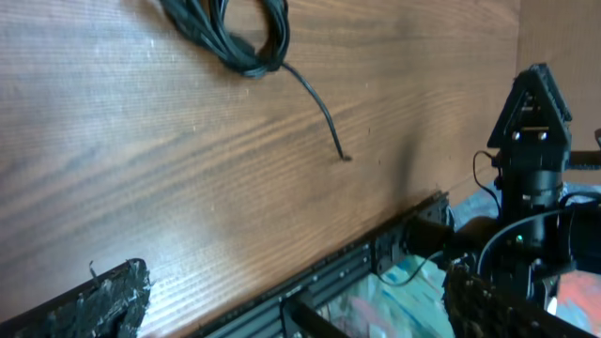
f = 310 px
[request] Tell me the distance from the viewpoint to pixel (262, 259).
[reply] 36.4 cm
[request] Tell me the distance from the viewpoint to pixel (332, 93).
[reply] 39.8 cm
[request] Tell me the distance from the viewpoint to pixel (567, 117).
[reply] 36.4 cm
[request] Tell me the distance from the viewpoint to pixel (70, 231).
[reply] 24.0 cm
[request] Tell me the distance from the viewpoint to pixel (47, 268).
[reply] 23.4 cm
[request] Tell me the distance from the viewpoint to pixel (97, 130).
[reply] 24.1 cm
